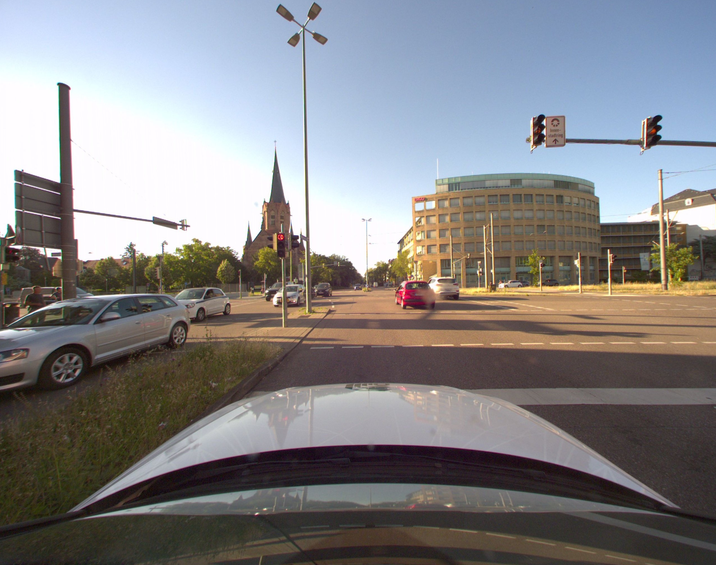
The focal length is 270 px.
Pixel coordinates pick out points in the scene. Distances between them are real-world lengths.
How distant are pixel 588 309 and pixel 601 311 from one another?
25.1 inches

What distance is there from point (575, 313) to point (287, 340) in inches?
459

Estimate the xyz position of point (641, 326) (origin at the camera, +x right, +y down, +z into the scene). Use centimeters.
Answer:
(863, 132, 806)

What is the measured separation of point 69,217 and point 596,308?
26045 millimetres

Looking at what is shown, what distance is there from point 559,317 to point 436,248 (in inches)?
2180

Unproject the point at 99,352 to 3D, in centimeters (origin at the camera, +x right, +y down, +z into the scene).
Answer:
(-464, 125, 499)

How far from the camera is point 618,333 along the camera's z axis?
711 centimetres

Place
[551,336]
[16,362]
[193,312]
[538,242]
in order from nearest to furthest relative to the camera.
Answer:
[16,362] < [551,336] < [193,312] < [538,242]

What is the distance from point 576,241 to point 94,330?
3199 inches

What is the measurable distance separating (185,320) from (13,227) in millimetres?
8782

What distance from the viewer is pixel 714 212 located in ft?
228

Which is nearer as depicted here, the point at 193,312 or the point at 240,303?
the point at 193,312

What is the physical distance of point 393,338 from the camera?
7.37 m

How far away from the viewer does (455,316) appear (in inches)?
430

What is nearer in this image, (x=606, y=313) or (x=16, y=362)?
(x=16, y=362)

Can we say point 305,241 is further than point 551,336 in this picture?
Yes

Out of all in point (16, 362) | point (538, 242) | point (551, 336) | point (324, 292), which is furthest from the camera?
point (538, 242)

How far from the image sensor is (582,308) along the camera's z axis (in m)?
12.7

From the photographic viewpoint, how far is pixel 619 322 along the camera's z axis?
8769 mm

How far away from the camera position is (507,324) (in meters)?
8.84

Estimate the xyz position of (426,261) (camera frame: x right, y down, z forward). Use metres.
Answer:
(19.07, -5.67, 74.87)

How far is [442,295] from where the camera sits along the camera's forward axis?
18.5 metres

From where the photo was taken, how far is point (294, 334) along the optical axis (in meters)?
7.90
